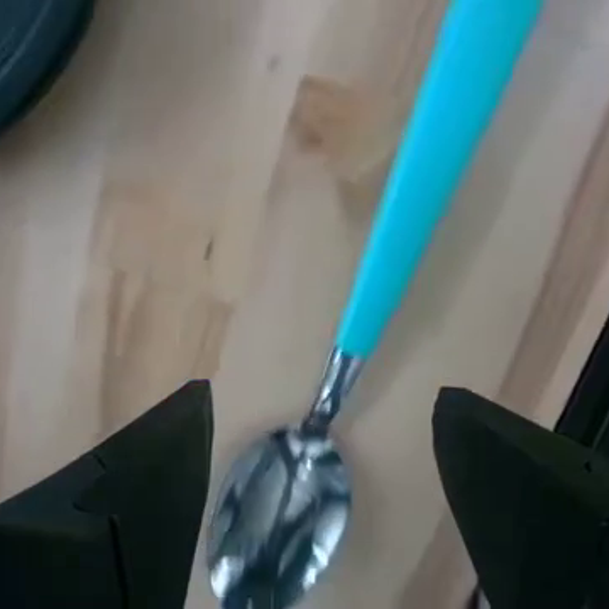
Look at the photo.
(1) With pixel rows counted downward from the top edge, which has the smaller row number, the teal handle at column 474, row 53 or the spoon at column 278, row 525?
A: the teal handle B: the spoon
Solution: A
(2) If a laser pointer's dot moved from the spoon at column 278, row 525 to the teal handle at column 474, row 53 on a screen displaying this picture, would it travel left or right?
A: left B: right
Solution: B
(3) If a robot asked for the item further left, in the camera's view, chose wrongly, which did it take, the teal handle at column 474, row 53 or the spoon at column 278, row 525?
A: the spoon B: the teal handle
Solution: B
